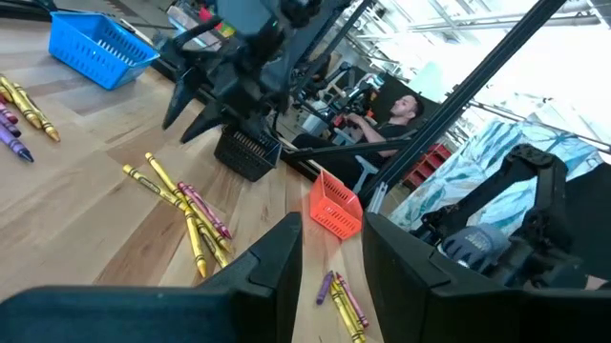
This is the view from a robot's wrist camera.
<question>Spin the picture half a turn in its own plane. Which side of the pink crayon at <340, 279> is the yellow Crayola crayon at <211, 243> on then, right or left?
[A] left
[B] right</question>
<answer>B</answer>
<question>Reading the photo right to left like a line of Arabic text, do you come to the yellow Crayola crayon at <211, 243> before or after the photo's centre?
[A] after
[B] before</question>
<answer>A</answer>
